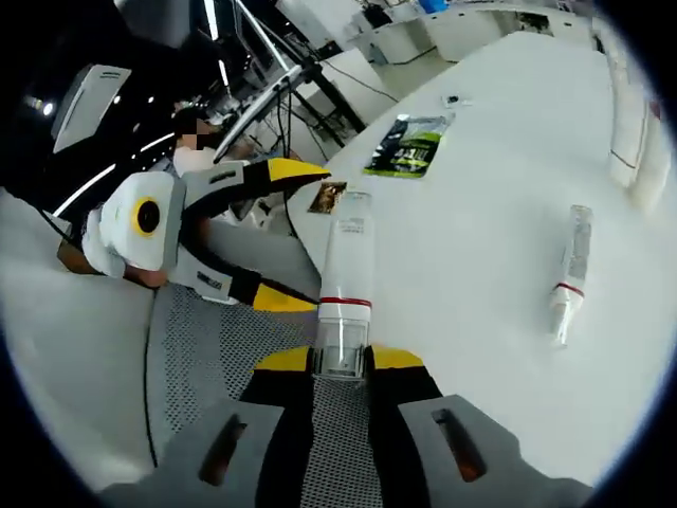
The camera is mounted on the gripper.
What's the distance to the green packet at 408,144 from the camera position? (in centimetres) Roughly is fine. Leave out the unit. 31
Give the depth of the small card at 328,197 relative to the camera. (in centimetres) Roughly is fine. Leave out the unit. 36
Give me the range from the camera to the surface at 246,126. (in centimetres) Roughly is fine. Leave out the unit. 37
Can you tell if the surface at 477,289 is closer to the camera than the surface at 444,125? True or false? True
Can you estimate how far the small card at 328,197 is from the green packet at 408,144? (in centimetres) Roughly is fine. Leave out the unit. 15
How far from the surface at 438,133 is the surface at 428,365? (in centimetres) Roughly is fine. Leave out the unit. 30
Which is nearest the camera out of the surface at 438,133 and the surface at 218,83? surface at 438,133
